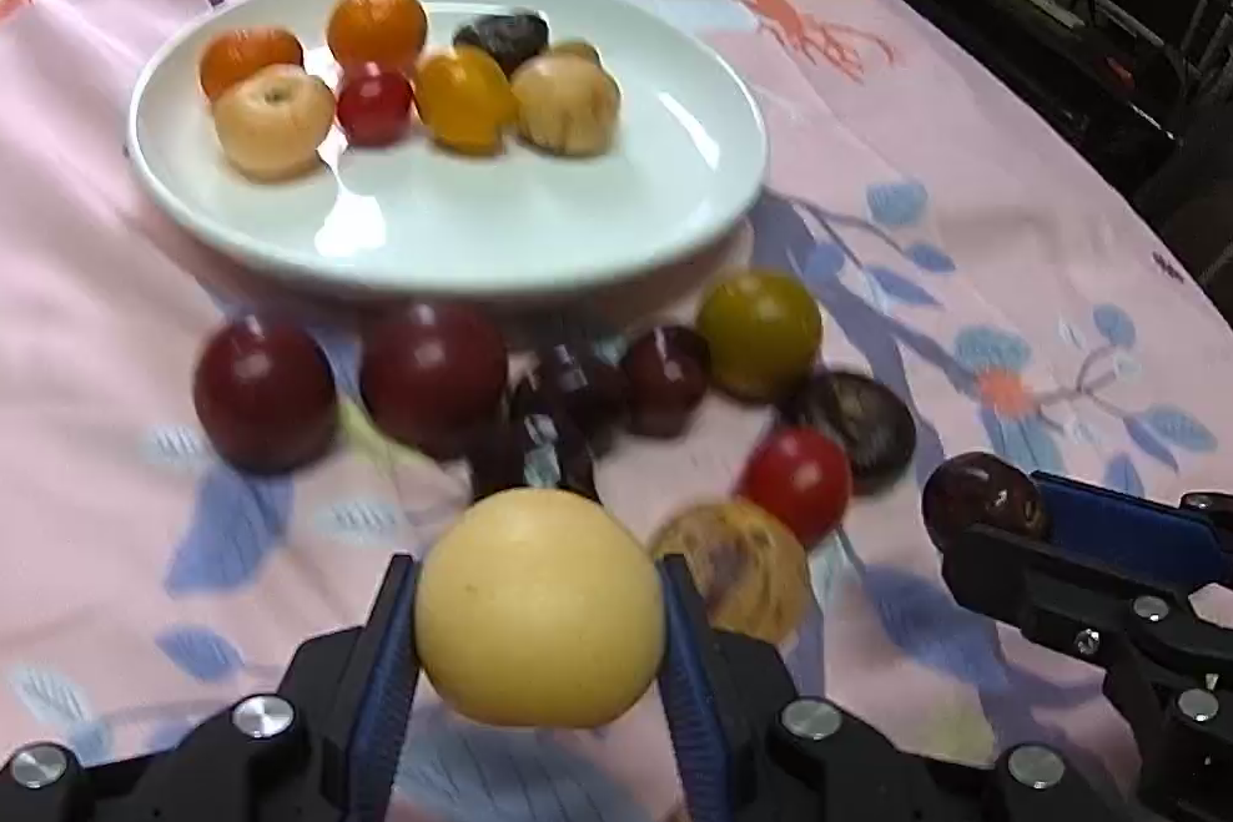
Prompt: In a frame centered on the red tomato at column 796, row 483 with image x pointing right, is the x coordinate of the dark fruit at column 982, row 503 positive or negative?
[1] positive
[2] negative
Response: [1] positive

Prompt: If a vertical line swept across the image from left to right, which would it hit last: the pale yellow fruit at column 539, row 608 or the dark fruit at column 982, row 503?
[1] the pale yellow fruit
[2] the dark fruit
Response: [2] the dark fruit

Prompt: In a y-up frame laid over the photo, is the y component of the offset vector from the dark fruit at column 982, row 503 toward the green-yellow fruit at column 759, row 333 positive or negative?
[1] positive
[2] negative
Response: [1] positive

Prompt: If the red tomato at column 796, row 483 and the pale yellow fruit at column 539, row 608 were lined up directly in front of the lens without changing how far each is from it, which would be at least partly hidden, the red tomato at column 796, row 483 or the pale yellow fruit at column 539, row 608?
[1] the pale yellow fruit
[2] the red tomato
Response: [2] the red tomato

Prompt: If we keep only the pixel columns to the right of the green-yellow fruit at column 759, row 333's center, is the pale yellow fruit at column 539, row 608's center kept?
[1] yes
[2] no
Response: [2] no

